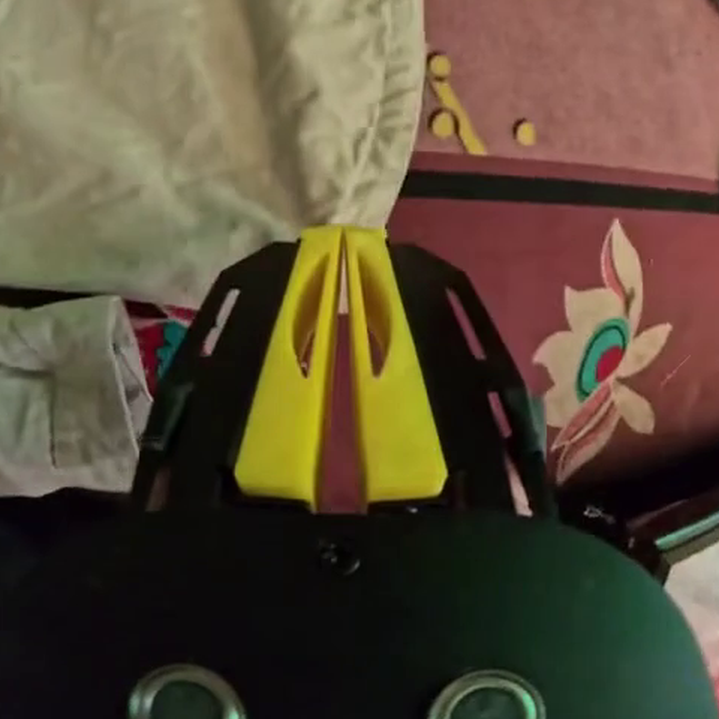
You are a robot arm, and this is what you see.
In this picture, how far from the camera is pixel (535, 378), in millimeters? 240 mm
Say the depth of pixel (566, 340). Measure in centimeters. 23.6 cm
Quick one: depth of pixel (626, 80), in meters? 0.201 m
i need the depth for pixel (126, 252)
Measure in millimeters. 183 mm
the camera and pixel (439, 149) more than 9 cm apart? Yep
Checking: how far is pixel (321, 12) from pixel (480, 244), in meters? 0.151 m
